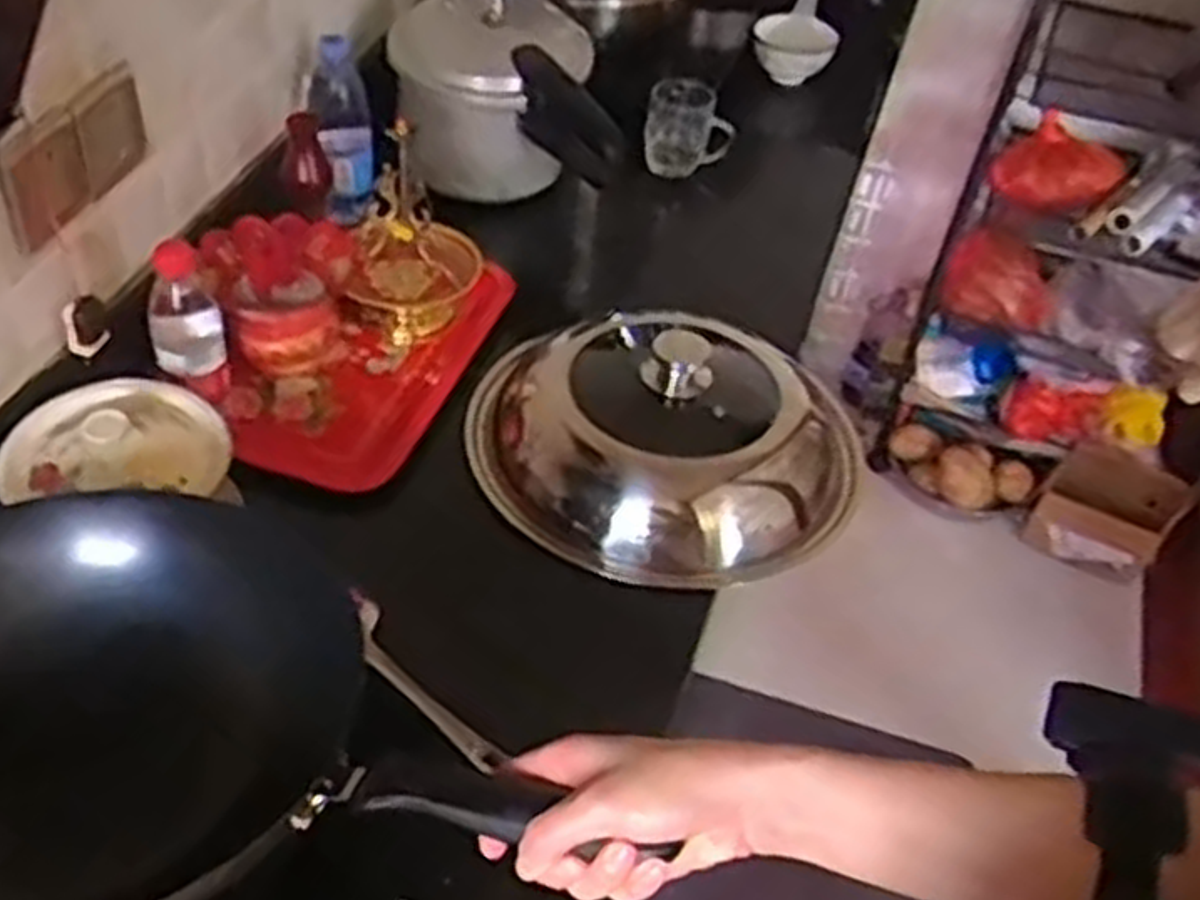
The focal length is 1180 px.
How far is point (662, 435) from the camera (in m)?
1.000
